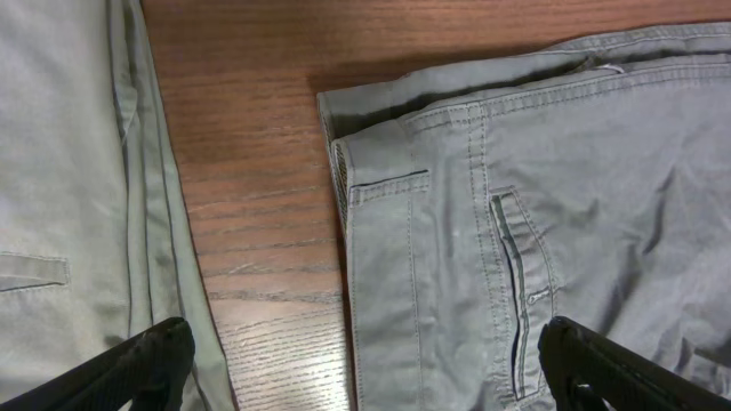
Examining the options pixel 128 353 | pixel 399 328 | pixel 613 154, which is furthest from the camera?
pixel 613 154

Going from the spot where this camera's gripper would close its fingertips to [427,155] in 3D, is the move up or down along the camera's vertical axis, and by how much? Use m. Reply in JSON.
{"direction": "up", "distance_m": 0.061}

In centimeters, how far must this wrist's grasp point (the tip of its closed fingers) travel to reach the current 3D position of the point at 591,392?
5.2

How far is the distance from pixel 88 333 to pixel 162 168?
0.286 feet

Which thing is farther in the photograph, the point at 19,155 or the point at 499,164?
the point at 499,164

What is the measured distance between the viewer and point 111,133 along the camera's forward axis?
170 millimetres

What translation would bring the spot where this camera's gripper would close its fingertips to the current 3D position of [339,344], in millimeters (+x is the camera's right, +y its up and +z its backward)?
(-17, -51, -133)

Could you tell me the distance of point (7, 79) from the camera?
158 mm

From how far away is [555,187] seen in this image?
23.1 centimetres

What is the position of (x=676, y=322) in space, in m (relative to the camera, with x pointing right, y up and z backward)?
(0.223, -0.084, -0.266)

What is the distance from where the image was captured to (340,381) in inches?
9.07

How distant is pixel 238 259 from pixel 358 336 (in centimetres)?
8.1

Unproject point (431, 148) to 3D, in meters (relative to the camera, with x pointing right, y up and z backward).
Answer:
(0.034, 0.031, -0.202)

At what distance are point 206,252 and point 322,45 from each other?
0.135 meters

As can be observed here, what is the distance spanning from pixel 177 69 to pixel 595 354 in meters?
0.218

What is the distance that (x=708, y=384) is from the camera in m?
0.273

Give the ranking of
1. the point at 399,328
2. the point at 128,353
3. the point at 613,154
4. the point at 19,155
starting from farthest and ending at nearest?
the point at 613,154 > the point at 399,328 > the point at 19,155 > the point at 128,353

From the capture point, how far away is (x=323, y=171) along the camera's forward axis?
218mm

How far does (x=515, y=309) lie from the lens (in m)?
0.223

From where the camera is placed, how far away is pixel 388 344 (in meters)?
0.215

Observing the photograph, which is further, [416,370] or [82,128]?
[416,370]

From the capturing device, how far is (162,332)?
8.2 cm

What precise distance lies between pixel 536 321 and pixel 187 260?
0.675ft

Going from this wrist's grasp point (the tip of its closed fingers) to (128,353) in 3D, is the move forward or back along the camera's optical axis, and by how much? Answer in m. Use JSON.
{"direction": "back", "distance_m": 0.024}

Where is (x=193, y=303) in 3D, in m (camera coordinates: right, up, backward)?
(-0.096, -0.053, -0.202)

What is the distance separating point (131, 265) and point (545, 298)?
0.232 m

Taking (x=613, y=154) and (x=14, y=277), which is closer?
(x=14, y=277)
